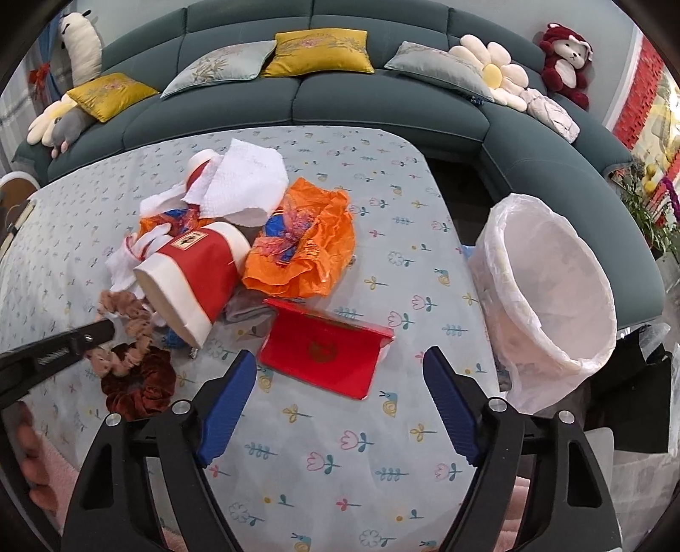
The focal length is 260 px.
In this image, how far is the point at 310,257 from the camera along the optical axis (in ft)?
0.673

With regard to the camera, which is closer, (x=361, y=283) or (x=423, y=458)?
(x=423, y=458)

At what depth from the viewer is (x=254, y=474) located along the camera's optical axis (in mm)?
148

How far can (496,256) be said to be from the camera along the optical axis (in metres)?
0.237

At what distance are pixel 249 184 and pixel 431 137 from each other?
787 mm

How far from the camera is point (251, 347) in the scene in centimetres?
20.1

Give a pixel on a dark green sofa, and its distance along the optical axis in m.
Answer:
(298,98), 0.691 m

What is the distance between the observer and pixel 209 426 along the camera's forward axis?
0.063m

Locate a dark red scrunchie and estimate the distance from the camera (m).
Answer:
[140, 387], 0.156 m

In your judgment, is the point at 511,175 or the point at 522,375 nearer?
the point at 522,375

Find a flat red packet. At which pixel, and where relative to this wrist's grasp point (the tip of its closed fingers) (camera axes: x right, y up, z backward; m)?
(323,353), offset (-0.015, -0.016, -0.074)

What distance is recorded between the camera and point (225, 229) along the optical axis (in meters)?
0.189

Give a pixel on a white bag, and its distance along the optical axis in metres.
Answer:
(548, 297), 0.361 metres

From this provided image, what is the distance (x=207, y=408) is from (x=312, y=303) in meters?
0.162

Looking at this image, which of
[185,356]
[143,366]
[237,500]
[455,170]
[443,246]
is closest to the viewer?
[237,500]

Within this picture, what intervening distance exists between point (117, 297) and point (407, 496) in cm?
28.9

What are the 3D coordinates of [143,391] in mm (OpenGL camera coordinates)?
(-153, -82, -150)

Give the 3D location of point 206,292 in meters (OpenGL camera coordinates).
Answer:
(-0.098, -0.005, -0.173)

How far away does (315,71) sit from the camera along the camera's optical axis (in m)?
0.750

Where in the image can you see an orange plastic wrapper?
(315, 242)

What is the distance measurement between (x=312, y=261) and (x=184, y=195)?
0.608 feet

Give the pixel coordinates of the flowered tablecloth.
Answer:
(383, 425)

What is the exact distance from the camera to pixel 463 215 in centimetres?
97.1
